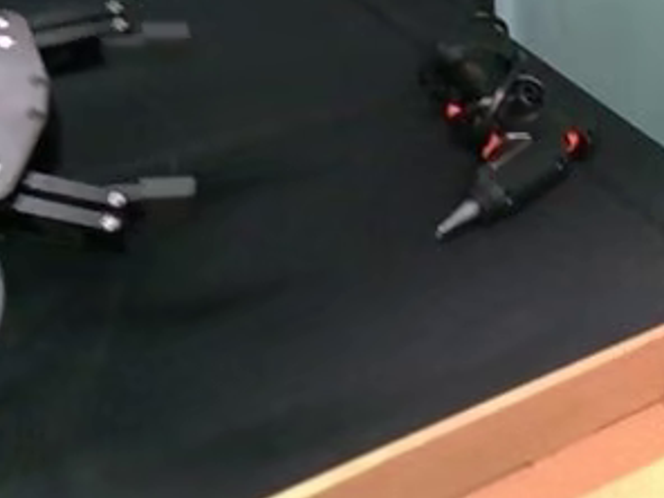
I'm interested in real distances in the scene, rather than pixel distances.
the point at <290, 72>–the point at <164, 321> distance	0.233 m
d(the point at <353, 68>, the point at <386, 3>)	0.103 m
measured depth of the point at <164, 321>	0.408 m
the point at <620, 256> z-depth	0.418 m
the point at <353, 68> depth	0.584 m
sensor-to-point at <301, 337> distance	0.394 m
